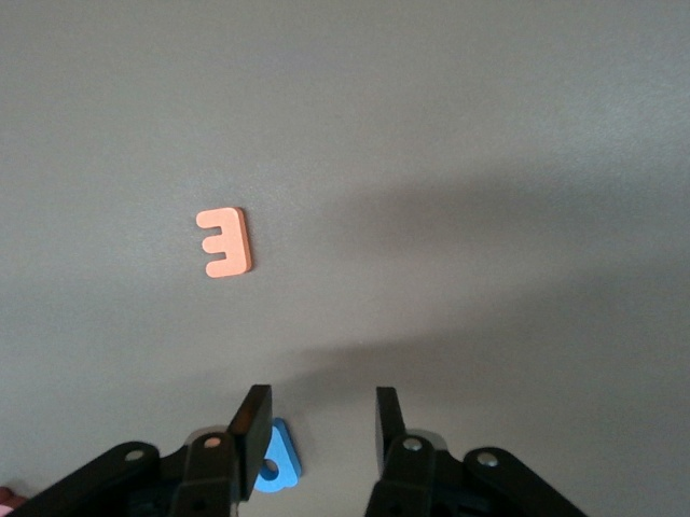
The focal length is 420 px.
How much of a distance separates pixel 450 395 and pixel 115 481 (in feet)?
0.489

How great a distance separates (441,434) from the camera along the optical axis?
20.6 cm

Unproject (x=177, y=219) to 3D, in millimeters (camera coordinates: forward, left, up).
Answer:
(203, 83, 21)

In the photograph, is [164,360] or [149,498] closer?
[149,498]

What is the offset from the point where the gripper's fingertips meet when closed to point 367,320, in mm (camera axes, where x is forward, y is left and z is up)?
(37, -19, 35)

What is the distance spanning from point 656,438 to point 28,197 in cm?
32.9

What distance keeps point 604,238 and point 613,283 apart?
0.022 metres

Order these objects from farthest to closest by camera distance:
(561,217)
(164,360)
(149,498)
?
(164,360)
(561,217)
(149,498)

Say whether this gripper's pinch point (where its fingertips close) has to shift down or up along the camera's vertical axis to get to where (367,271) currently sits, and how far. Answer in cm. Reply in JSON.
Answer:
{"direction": "up", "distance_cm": 5.8}

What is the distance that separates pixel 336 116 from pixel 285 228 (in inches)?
2.25

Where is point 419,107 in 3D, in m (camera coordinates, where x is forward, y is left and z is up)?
(0.188, -0.032, 0.071)

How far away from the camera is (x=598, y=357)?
195 mm

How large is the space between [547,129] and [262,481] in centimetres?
21.5

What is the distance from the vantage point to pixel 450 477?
4.29 inches

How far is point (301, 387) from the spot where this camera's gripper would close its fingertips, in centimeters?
4.6

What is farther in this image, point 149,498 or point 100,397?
point 100,397

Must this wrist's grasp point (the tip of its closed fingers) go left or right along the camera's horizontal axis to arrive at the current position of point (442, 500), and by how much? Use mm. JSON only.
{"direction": "right", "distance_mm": 34}

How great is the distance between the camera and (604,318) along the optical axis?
0.193 metres

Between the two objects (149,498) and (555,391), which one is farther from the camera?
(555,391)

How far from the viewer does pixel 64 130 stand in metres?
0.202

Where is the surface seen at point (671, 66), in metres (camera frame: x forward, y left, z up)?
(0.179, -0.139, 0.085)

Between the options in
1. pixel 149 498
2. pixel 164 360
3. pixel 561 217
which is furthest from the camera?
pixel 164 360

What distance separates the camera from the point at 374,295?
0.200 metres

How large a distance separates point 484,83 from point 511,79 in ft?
0.039

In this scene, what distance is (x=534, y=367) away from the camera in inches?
7.81

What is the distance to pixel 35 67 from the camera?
7.84 inches

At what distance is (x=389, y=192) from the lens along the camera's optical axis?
19.4cm
